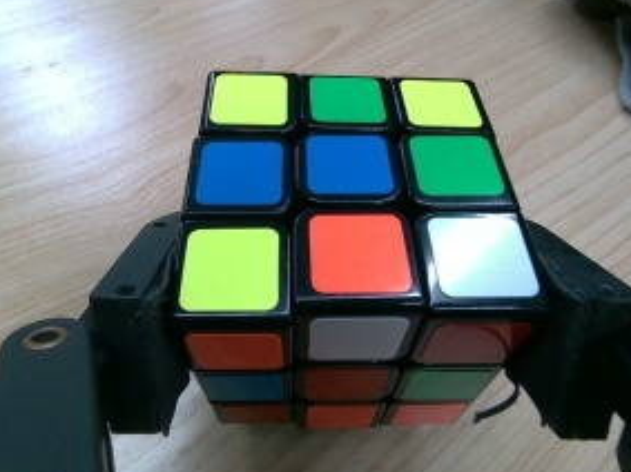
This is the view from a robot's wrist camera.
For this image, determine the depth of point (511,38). About 26.2 centimetres.
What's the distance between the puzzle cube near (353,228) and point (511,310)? About 2.5 centimetres.
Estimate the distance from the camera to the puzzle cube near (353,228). About 7.5 centimetres.
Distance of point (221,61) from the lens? About 22.0 centimetres.
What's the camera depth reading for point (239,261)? About 7.2 centimetres.
